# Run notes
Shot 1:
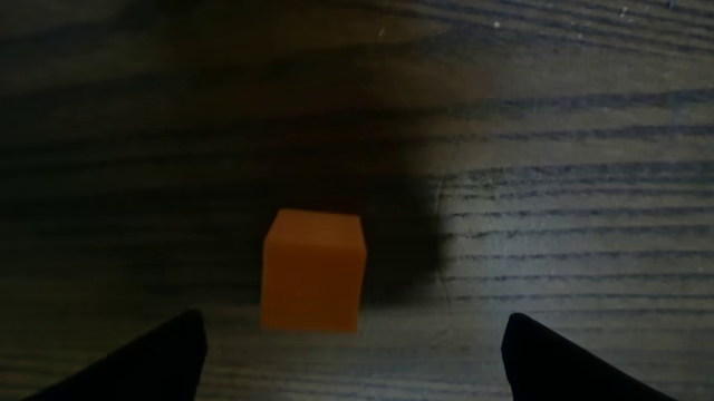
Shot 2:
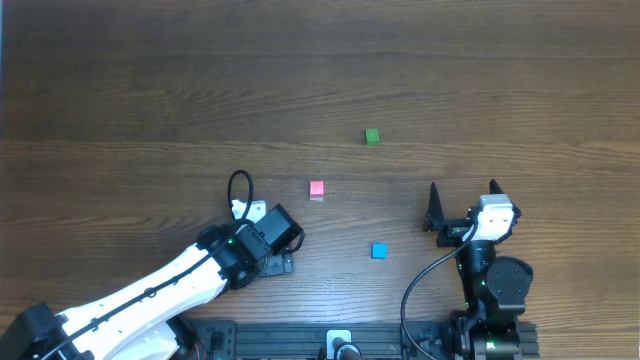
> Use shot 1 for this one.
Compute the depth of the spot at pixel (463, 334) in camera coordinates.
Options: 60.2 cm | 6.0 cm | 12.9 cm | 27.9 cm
12.9 cm
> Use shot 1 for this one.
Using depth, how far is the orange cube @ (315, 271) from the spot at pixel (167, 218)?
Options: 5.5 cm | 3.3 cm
5.5 cm
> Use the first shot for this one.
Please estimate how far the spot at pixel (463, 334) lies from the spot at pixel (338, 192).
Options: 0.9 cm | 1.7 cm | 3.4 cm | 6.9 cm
6.9 cm
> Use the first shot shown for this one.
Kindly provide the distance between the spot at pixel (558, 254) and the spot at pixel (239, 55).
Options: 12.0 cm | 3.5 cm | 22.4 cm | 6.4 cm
12.0 cm
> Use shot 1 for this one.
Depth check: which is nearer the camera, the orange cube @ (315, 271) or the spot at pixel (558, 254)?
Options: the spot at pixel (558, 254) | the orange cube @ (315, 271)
the orange cube @ (315, 271)
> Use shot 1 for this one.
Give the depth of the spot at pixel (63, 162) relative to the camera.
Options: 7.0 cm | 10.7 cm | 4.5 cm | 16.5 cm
10.7 cm
